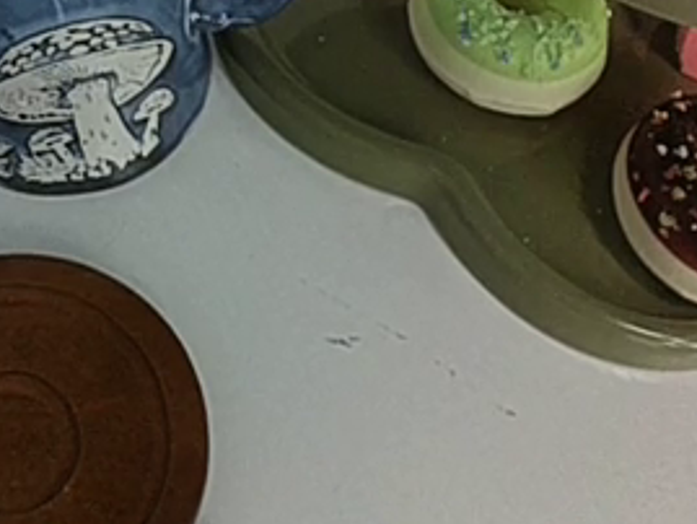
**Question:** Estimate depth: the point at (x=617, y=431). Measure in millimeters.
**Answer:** 256 mm

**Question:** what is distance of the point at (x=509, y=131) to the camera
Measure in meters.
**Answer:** 0.284 m

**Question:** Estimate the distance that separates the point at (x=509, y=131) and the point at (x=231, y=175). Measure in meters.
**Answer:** 0.091 m

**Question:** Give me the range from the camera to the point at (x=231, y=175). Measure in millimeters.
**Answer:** 274 mm

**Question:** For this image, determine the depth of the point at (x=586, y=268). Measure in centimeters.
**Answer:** 26.5 cm

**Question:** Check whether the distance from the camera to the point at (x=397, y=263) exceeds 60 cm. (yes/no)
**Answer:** no

